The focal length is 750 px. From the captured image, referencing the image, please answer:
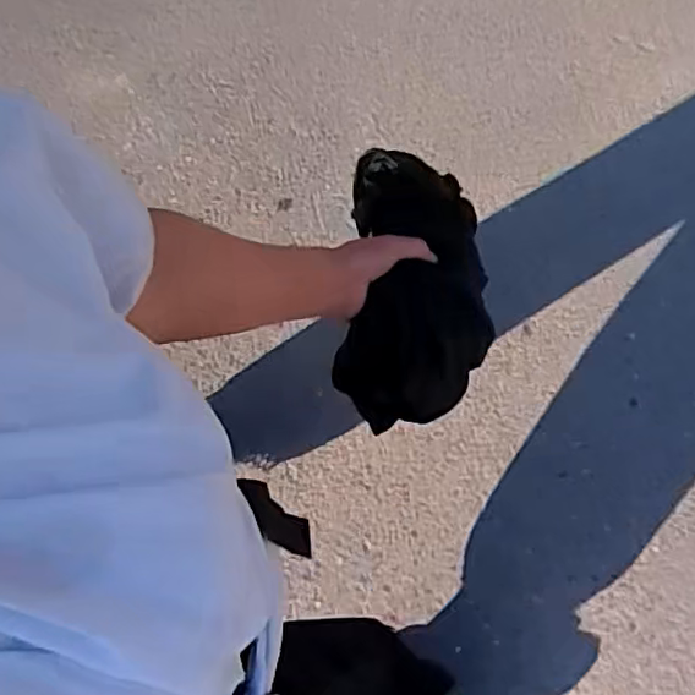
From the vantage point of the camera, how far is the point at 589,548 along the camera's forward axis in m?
1.30

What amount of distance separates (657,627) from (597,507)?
8.00 inches

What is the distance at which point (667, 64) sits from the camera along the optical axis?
5.365 feet

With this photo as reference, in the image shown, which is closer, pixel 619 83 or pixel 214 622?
pixel 214 622

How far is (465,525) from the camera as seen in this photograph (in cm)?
130.9

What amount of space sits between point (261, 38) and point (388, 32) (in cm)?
28.3

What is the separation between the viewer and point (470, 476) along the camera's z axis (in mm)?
1342

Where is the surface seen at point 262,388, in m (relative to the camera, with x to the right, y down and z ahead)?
(-0.158, 0.075, 1.401)

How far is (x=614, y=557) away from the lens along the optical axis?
1296 mm

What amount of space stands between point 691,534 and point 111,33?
1539 mm

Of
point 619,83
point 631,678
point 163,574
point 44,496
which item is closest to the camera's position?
point 44,496

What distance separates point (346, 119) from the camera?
1.57 meters

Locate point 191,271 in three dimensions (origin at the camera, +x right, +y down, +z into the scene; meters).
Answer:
(-0.093, -0.046, 0.446)

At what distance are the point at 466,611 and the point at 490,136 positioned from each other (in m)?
0.94

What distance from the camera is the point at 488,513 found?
131.7cm

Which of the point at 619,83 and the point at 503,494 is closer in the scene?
the point at 503,494

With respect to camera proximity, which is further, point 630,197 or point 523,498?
point 630,197

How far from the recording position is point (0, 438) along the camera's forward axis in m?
0.22

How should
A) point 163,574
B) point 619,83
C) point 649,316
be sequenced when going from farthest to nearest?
1. point 619,83
2. point 649,316
3. point 163,574

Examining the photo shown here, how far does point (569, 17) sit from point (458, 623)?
1296mm

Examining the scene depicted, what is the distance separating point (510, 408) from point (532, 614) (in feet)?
1.14

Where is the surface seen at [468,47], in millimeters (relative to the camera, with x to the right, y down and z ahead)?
(265, -660, 1619)

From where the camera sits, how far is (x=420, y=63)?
1604mm
